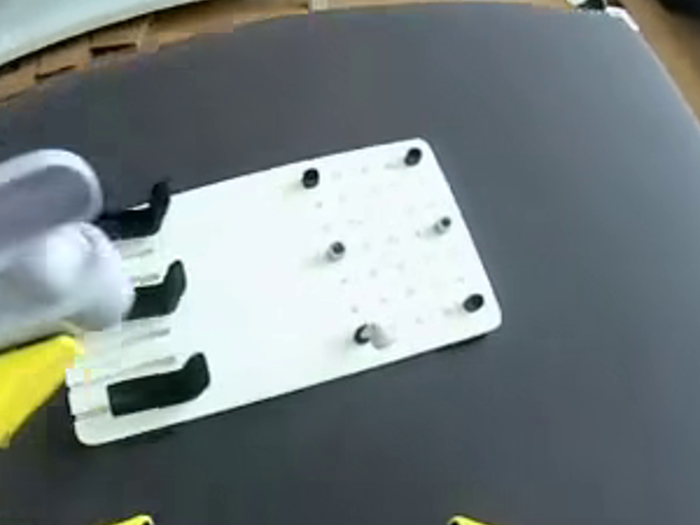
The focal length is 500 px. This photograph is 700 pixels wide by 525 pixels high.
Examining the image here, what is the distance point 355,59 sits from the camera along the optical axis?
16.44 inches

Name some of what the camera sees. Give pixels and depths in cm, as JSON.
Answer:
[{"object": "dark table", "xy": [367, 416], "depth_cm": 30.1}]

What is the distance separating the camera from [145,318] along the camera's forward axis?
0.979 ft

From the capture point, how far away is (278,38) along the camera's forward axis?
42.1cm

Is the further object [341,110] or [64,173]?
[341,110]

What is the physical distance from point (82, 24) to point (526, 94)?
1385 millimetres

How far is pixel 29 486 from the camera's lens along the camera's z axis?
256 mm

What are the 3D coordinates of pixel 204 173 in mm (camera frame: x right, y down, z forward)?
(-107, -69, 357)

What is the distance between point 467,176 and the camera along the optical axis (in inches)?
14.96

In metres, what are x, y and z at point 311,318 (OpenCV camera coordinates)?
(-0.025, 0.036, 0.317)

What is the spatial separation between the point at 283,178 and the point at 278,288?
8.5cm

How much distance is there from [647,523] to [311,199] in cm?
35.5

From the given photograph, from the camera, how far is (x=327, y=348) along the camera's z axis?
310 millimetres

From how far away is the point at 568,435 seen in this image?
0.310 meters

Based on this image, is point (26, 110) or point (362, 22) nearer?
point (26, 110)

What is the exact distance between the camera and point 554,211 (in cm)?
37.9

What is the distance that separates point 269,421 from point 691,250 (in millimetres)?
405
